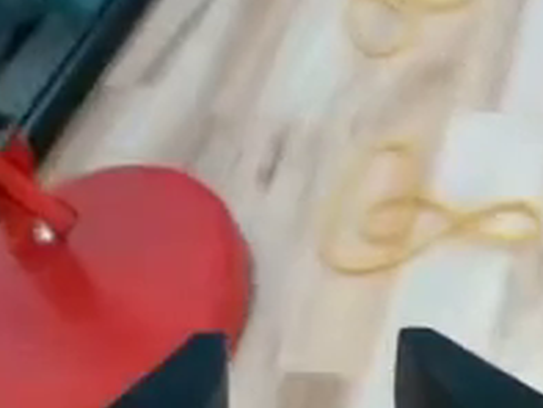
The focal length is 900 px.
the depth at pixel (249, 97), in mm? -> 486 millimetres
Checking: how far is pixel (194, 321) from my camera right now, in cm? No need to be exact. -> 35 centimetres
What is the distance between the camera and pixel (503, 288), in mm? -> 349 millimetres
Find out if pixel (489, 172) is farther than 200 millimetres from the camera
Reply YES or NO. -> YES
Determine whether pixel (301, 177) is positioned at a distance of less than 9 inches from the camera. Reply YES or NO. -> NO
